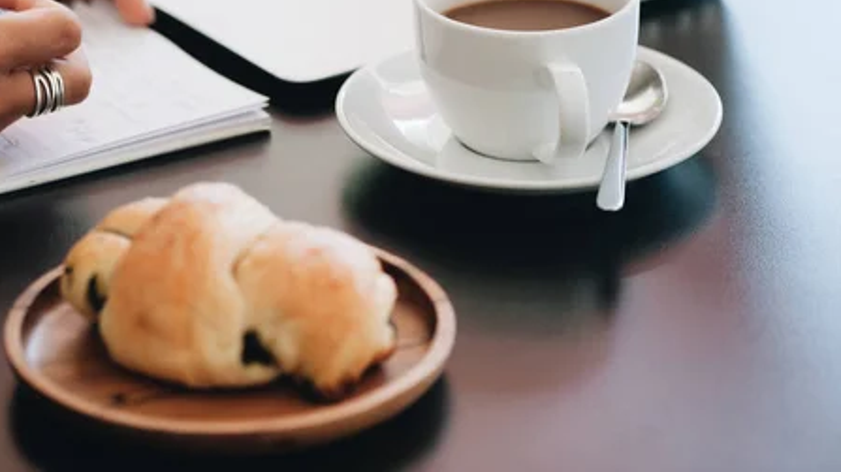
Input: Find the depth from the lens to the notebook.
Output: 0.940 meters
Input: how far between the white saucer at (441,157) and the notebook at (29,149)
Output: 0.160 meters
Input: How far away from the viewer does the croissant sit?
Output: 0.759 meters
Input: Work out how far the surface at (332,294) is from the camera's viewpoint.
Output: 0.757 meters
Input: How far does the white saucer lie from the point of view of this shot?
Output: 0.919 meters
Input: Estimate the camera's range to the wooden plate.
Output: 0.761 meters
